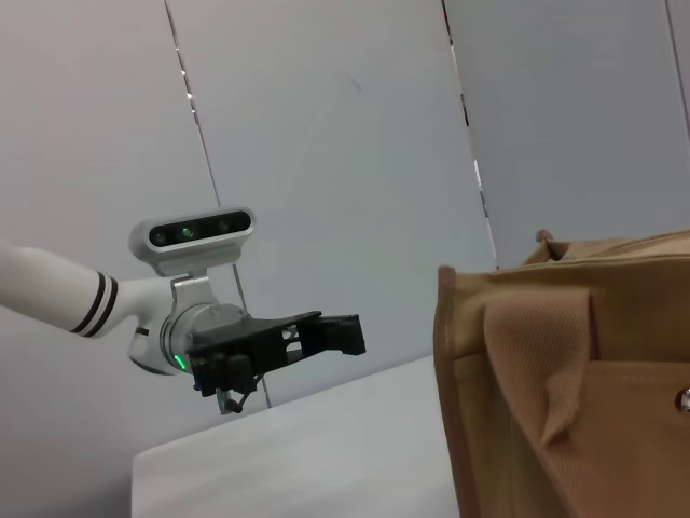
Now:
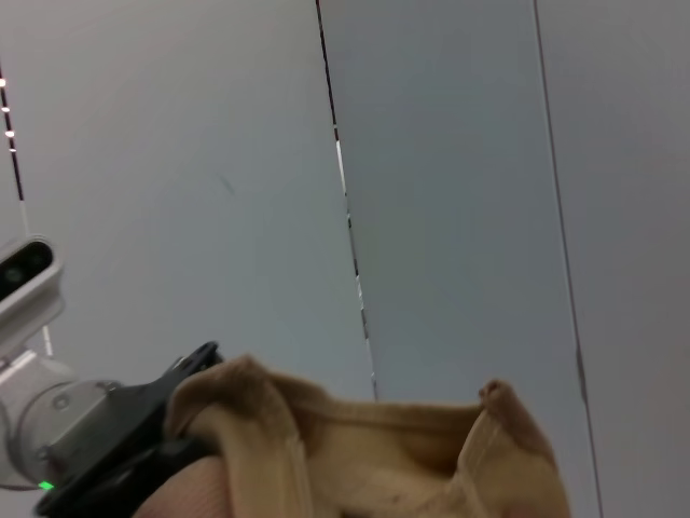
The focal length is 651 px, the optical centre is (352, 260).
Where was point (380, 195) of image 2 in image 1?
[496, 85]
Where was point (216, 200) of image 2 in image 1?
[350, 110]
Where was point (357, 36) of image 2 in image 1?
out of view
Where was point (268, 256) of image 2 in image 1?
[399, 156]
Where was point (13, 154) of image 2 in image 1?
[187, 87]
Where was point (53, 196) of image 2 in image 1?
[222, 119]
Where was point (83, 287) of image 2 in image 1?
[254, 193]
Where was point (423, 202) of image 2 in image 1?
[540, 80]
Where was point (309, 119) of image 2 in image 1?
[423, 28]
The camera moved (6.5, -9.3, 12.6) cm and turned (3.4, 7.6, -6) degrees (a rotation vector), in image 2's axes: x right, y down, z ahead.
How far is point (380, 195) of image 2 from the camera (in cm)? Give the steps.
In image 1: (496, 85)
Lens distortion: small
Without the rotation = (496, 85) rotated by (-3.4, -7.6, 6) degrees = (421, 140)
Parallax in y = 140 - 195 = -55 px
Pixels from centre = 140 - 260 = -120 px
Depth = (focal length * move down - pixels from centre * move ahead) / parallax = (651 * (-9.3) - (-120) * 12.6) / (-55) = (-6054.3 - (-1512)) / (-55) = -4542.3 / (-55) = 82.6 cm
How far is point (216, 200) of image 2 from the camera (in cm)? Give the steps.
In image 1: (350, 110)
Lens distortion: small
Without the rotation = (350, 110) rotated by (-3.4, -7.6, 6) degrees = (277, 145)
Parallax in x = 277 - 216 = 61 px
Pixels from centre = 277 - 352 = -75 px
Depth = (focal length * move right - pixels from centre * move ahead) / parallax = (651 * 6.5 - (-75) * 12.6) / 61 = (4231.5 - (-945)) / 61 = 5176.5 / 61 = 84.9 cm
